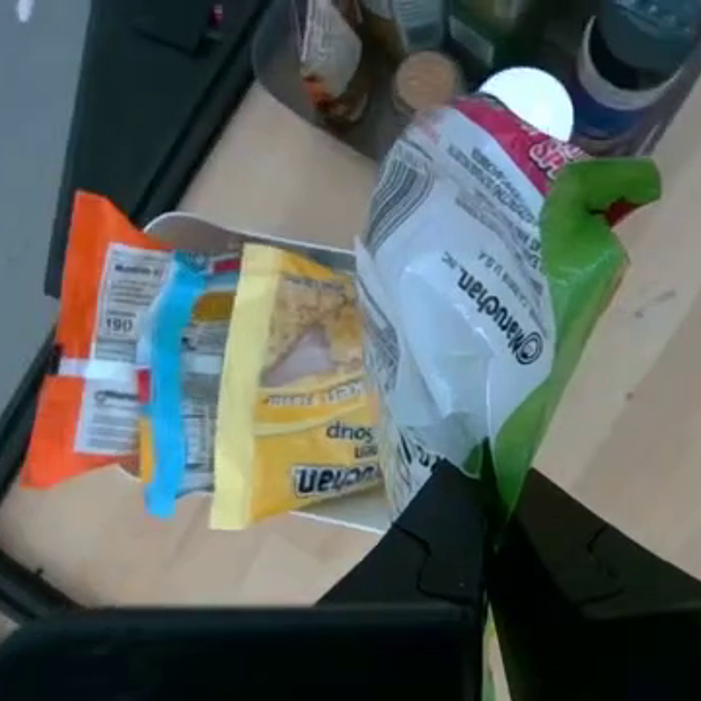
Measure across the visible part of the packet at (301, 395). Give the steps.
Actual size ≈ 11.3 cm
Edge pixels: (294, 508), (311, 261)
Size in the image = √((311 − 294)² + (508 − 261)²) = 248 px
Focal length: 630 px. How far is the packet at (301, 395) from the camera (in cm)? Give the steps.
Depth = focal length × actual size ÷ size in the image = 630 × 11.3 ÷ 248 = 28.7 cm
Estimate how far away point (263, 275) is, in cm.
26.8
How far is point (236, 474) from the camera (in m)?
0.275
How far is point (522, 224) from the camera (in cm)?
9.7
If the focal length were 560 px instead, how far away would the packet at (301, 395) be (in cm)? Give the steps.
Depth = focal length × actual size ÷ size in the image = 560 × 11.3 ÷ 248 = 25.5 cm
